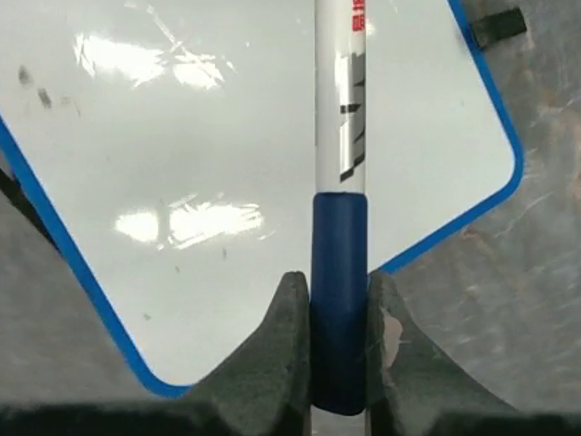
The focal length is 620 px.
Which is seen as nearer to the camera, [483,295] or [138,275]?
[138,275]

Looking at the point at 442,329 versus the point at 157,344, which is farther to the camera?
the point at 442,329

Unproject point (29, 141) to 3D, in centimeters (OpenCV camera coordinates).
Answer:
(-9.5, -2.8, 23.5)

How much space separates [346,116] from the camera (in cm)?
11.7

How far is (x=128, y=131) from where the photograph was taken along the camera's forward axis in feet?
0.802

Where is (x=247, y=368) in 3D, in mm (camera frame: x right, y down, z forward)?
(-6, 22, 90)

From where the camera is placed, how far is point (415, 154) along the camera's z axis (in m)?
0.283

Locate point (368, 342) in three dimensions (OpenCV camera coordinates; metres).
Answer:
(0.013, 0.020, 0.098)

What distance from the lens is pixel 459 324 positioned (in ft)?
1.224

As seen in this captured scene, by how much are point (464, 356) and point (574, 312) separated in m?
0.073

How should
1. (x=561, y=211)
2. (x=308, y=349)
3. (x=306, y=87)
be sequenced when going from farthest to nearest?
(x=561, y=211), (x=306, y=87), (x=308, y=349)

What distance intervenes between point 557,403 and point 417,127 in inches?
8.14

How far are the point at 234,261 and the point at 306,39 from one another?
0.100 metres

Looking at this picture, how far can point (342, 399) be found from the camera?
0.098 meters

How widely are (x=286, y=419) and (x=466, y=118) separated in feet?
0.826

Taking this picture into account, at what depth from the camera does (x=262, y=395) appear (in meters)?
0.079

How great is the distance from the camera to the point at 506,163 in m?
0.303

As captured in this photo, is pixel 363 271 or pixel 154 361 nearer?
pixel 363 271

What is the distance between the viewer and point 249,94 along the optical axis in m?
0.257

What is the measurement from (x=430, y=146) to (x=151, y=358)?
0.507ft

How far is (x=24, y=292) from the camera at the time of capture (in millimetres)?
492

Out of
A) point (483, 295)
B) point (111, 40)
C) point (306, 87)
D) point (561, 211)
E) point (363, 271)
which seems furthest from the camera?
point (483, 295)

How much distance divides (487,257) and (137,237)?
20.5 centimetres
